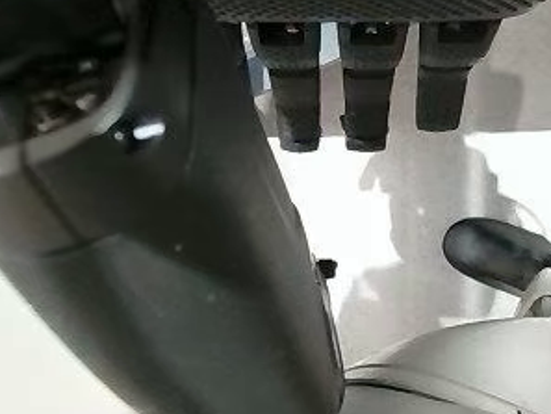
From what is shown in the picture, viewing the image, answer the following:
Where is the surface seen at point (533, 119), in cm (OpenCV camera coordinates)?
(30.5, -10.2, 65.3)

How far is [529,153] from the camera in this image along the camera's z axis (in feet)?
2.147

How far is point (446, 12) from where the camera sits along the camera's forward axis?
88 millimetres

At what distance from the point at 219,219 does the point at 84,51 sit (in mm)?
20

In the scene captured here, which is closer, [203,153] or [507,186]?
[203,153]

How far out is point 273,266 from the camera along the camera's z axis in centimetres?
6.8

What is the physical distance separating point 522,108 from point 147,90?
68.8 centimetres

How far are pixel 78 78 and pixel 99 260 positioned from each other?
0.67 inches

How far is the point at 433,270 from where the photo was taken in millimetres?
695

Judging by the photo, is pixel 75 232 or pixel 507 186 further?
pixel 507 186

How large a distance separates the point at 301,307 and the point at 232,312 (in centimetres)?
1.3

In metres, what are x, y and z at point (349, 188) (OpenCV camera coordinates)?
(0.099, -0.023, 0.745)

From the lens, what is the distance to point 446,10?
0.286ft

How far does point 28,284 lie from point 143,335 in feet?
0.042

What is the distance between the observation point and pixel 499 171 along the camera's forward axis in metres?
0.667

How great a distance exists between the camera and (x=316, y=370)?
3.35 inches

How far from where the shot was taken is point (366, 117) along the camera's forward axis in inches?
7.37

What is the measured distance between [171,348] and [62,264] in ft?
0.056

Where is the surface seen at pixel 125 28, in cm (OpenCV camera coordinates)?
(-1.3, -1.6, 5.3)

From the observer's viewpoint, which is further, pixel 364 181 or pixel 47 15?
pixel 364 181

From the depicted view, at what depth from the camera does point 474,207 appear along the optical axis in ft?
2.222
